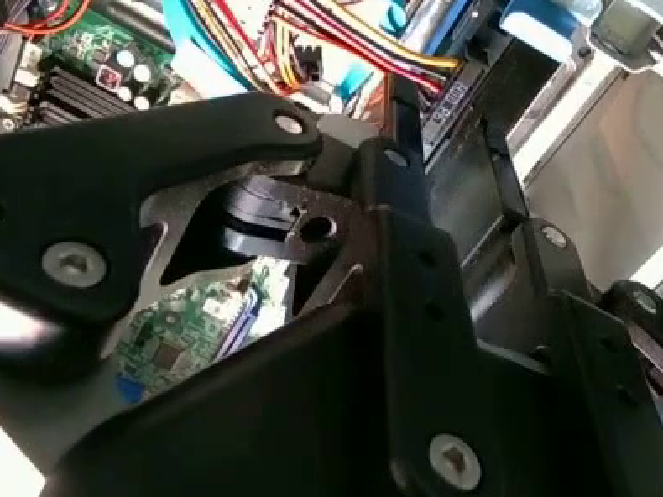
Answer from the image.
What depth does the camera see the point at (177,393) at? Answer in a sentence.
That's 71 mm.
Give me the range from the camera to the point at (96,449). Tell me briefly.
Roughly 63 mm from the viewpoint.
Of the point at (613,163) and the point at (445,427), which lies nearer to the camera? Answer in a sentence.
That would be the point at (445,427).
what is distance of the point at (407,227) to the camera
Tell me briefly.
Estimated at 96 mm.
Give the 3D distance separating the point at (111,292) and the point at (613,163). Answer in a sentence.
I get 227 mm.
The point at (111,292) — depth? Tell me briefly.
72 mm from the camera.
